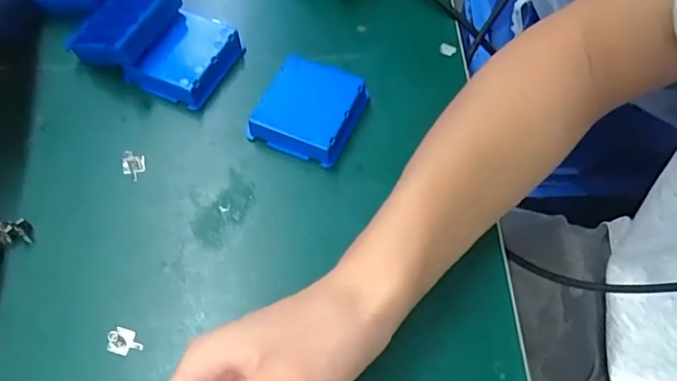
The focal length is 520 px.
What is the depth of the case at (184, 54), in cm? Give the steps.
Opposite edges: (216, 19), (157, 96)
Actual size ≈ 7.0 cm
Apparent size = √((216 - 157)² + (96 - 19)²) = 97 px
Depth = focal length × actual size / apparent size = 520 × 7.0 / 97 = 37.5 cm
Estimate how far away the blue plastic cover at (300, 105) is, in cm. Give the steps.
Opposite edges: (263, 93), (354, 128)
Actual size ≈ 6.6 cm
Apparent size = √((354 - 263)² + (128 - 93)²) = 97 px
Depth = focal length × actual size / apparent size = 520 × 6.6 / 97 = 35.4 cm
